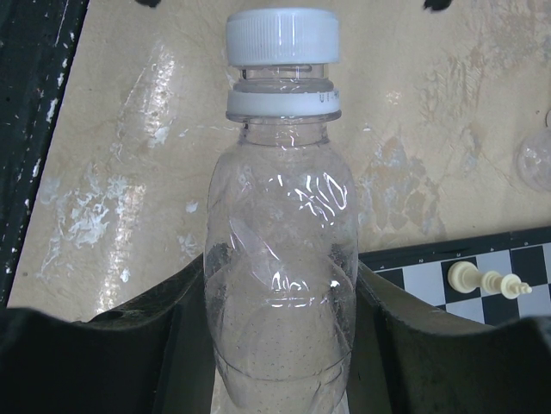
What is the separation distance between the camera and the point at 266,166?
8.7 cm

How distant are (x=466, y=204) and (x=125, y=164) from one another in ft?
0.97

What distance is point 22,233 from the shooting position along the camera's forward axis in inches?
9.25

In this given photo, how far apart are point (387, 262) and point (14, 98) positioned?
0.30m

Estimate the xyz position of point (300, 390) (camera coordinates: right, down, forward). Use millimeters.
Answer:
(5, 50, 94)

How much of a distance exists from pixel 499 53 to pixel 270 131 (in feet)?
1.16

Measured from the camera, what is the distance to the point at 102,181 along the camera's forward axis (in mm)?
249

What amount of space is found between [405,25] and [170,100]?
0.22m

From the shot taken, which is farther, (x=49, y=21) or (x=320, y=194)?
(x=49, y=21)

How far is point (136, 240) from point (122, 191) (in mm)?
38

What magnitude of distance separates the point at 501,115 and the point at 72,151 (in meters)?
0.38

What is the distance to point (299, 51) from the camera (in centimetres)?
7.9

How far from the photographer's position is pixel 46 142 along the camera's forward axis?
0.24 metres

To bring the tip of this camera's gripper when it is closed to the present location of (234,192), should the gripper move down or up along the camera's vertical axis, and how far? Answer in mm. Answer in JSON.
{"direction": "up", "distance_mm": 23}

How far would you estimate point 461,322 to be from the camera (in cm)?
6.9

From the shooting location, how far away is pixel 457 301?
11.11 inches

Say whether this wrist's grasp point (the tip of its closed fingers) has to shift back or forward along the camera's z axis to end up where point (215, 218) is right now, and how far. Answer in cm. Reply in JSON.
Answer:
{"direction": "back", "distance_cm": 5.5}

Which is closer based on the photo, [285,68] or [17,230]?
[285,68]

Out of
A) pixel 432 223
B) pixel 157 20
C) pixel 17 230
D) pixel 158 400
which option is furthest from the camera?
pixel 432 223

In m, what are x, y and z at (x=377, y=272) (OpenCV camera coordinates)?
(0.076, 0.048, 0.269)

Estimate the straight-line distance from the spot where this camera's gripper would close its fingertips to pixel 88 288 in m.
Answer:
0.17

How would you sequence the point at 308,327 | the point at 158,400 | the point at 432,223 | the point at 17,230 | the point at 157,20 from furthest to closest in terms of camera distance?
the point at 432,223 → the point at 157,20 → the point at 17,230 → the point at 308,327 → the point at 158,400

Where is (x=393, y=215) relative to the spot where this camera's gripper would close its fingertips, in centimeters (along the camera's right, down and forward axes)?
(9.9, -1.5, 14.8)

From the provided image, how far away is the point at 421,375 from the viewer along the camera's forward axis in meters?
0.06

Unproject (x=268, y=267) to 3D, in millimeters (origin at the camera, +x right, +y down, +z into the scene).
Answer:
(-4, 14, 87)

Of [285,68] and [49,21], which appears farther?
[49,21]

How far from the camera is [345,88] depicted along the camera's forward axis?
293 millimetres
